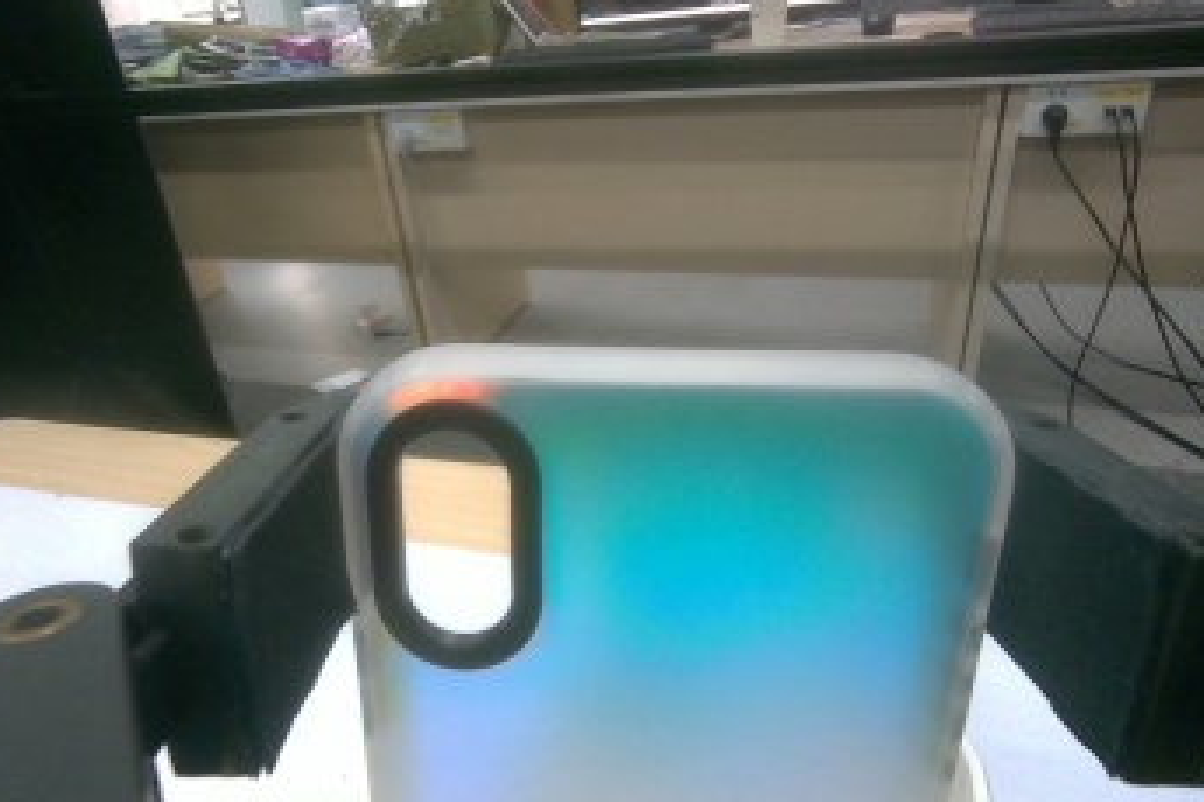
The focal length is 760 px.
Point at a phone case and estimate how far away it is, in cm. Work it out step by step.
Location: (684, 576)
Edge pixels: (351, 572), (995, 572)
Size in the image = 995 - 351 = 644 px
True size: about 6.3 cm
Depth = focal length * true size / size in the image = 760 * 6.3 / 644 = 7.4 cm
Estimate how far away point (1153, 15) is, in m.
1.130
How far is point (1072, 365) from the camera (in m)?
1.665
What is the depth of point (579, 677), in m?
0.078
